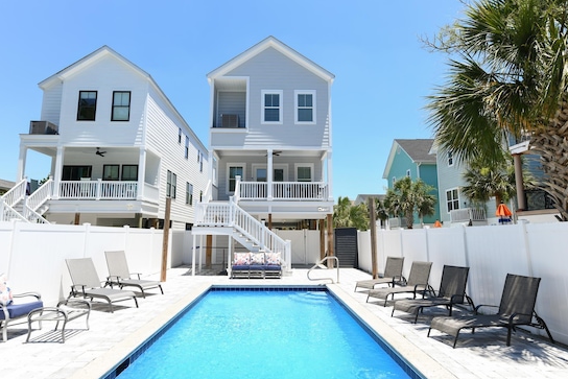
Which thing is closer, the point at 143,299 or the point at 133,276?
the point at 143,299

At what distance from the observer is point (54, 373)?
13.3ft

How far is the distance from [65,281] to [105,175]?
12.5 metres

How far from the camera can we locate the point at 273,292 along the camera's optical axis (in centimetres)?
1186

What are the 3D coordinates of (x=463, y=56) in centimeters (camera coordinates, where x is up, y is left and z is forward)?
(279, -375, 724)

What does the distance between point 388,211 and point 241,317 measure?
2351cm

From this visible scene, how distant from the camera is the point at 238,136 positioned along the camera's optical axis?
1722 cm

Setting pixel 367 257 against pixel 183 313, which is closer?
pixel 183 313

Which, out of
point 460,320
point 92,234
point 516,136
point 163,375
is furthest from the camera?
point 92,234

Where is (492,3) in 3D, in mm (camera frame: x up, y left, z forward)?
(3580, -3996, 6644)

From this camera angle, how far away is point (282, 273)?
1404 centimetres

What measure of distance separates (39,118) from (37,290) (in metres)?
15.0

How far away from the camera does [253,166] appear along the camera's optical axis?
19.8 meters

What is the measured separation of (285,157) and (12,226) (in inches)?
564

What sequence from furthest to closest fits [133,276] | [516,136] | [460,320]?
1. [133,276]
2. [516,136]
3. [460,320]

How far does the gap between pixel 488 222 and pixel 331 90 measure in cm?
1383

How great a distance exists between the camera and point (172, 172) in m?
22.5

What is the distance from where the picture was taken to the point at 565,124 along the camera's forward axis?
239 inches

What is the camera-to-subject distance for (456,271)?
7629mm

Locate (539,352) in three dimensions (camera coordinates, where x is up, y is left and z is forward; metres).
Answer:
(-2.37, -3.71, 5.16)

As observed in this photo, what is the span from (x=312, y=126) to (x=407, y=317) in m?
11.8

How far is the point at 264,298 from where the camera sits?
1107 cm

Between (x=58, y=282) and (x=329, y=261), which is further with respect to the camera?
(x=329, y=261)
